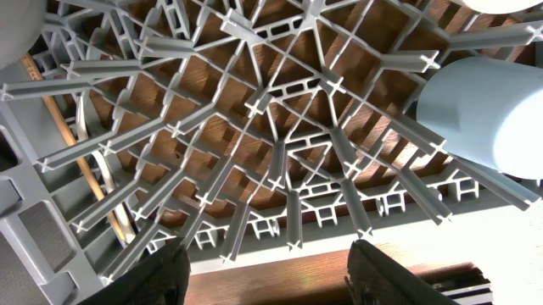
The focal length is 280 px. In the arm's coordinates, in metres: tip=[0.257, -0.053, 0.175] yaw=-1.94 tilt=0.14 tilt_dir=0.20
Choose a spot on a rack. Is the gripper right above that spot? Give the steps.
Rack: at (280, 152)
Going straight down, the gripper lands at: (283, 135)
Gap right in the picture ≈ -0.002 m
Gap up in the picture ≈ -0.009 m
Picture right, in the arm's axes = (cos(yaw), sin(yaw)) = (cos(-1.94), sin(-1.94)) = (-0.361, -0.933)
Picture up, in the arm's axes = (-sin(yaw), cos(yaw)) = (0.933, -0.361)
Move = gap right × picture right + gap up × picture up = -0.002 × (-0.361, -0.933) + (-0.009) × (0.933, -0.361) = (-0.008, 0.005) m
Target = tip + move = (0.257, -0.053) + (-0.008, 0.005) = (0.249, -0.048) m
Length of the move = √((-0.008)² + 0.005²) = 0.009 m
Lined up (within 0.02 m)? 0.009 < 0.02, so yes
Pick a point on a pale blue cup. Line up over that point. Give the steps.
Pale blue cup: at (484, 111)
Going straight down, the gripper lands at: (283, 135)
Gap right in the picture ≈ 0.118 m
Gap up in the picture ≈ 0.037 m
Picture right, in the arm's axes = (cos(yaw), sin(yaw)) = (cos(-1.94), sin(-1.94)) = (-0.361, -0.933)
Picture up, in the arm's axes = (-sin(yaw), cos(yaw)) = (0.933, -0.361)
Move = gap right × picture right + gap up × picture up = 0.118 × (-0.361, -0.933) + 0.037 × (0.933, -0.361) = (-0.008, -0.123) m
Target = tip + move = (0.257, -0.053) + (-0.008, -0.123) = (0.249, -0.176) m
Length of the move = √((-0.008)² + (-0.123)²) = 0.123 m
Lined up already (within 0.02 m)? 0.123 ≥ 0.02, so no
